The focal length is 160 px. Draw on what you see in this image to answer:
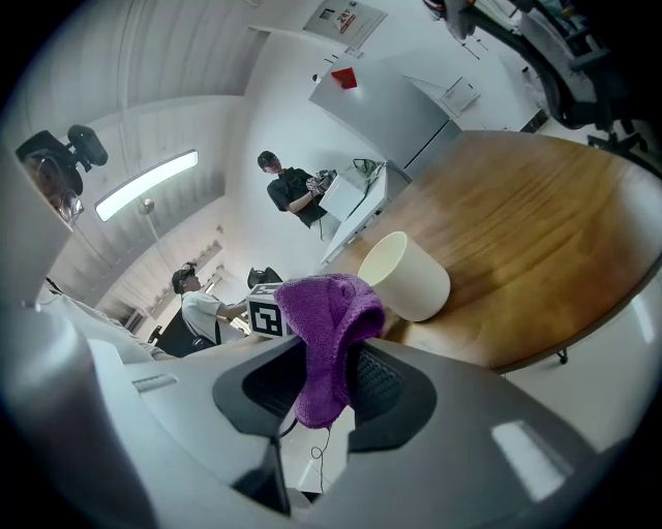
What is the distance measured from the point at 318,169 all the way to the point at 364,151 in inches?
24.88

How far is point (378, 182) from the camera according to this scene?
106.5 centimetres

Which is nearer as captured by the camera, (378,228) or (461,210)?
(461,210)

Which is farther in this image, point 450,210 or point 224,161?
point 224,161

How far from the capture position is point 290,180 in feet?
4.757

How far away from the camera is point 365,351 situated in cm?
7.9

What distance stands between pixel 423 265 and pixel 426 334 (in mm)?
91

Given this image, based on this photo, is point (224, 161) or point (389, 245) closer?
point (389, 245)

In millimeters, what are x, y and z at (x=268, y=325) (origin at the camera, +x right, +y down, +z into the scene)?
(-90, 92, 208)

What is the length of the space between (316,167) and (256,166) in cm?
99.9

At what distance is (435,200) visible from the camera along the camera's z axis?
0.319m

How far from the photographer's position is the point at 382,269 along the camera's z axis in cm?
22.0

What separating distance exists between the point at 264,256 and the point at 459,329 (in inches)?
147.80

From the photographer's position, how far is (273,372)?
71 millimetres

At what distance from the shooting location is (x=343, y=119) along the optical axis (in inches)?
34.48

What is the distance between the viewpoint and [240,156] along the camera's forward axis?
195.4cm

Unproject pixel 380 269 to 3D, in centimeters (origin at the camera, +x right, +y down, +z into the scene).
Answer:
(7.2, 1.0, 22.1)

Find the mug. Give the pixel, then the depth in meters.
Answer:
(405, 276), 0.159 meters

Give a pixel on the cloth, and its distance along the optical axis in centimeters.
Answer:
[326,330], 8.6 centimeters
